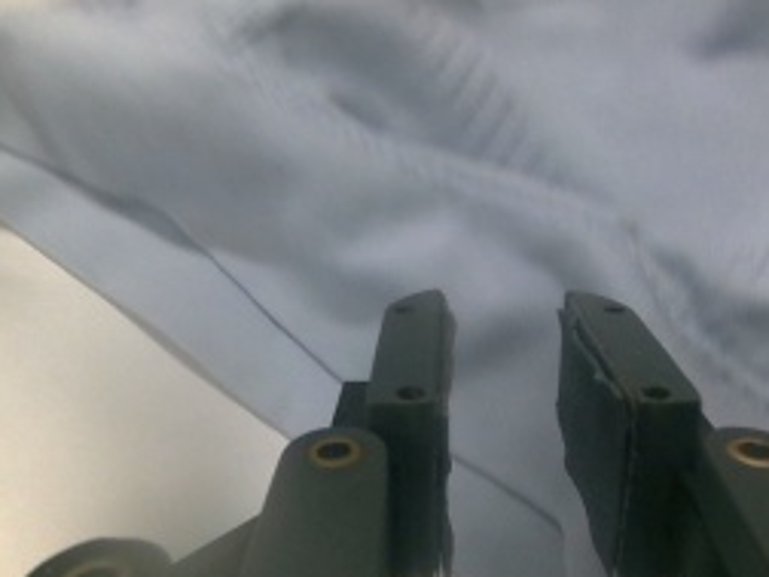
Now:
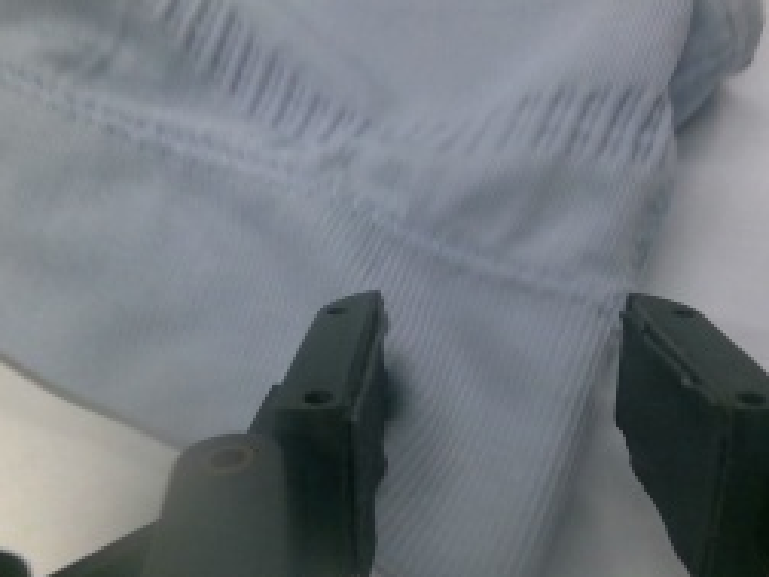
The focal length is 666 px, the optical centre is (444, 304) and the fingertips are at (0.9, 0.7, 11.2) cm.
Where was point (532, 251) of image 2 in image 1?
out of view
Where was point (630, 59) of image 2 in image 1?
out of view
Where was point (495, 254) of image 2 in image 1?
[765, 374]
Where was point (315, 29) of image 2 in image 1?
[583, 133]
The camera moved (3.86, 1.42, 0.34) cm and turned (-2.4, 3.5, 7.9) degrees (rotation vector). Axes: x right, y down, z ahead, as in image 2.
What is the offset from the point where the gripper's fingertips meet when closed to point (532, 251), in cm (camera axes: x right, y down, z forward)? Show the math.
In image 1: out of view, so can't triangulate
Estimated depth ≈ 11.0 cm
Right of the camera = (x - centre x) × depth / focal length = (532 - 444) × 11.0 / 666 = 1.5 cm
Down from the camera = (y - centre y) × depth / focal length = (251 - 304) × 11.0 / 666 = -0.9 cm
Offset = (right, down, depth) - fingertips = (1.5, -0.9, 11.0) - (0.9, 0.7, 11.2) = (0.6, -1.6, -0.2) cm
Is that point where the fingertips would close? maybe
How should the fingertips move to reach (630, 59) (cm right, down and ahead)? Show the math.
In image 1: out of view, so can't triangulate
Estimated depth ≈ 12.2 cm
Right of the camera = (x - centre x) × depth / focal length = (630 - 444) × 12.2 / 666 = 3.4 cm
Down from the camera = (y - centre y) × depth / focal length = (59 - 304) × 12.2 / 666 = -4.5 cm
Offset = (right, down, depth) - fingertips = (3.4, -4.5, 12.2) - (0.9, 0.7, 11.2) = (2.5, -5.2, 1.0) cm
Is that point where the fingertips would close? no
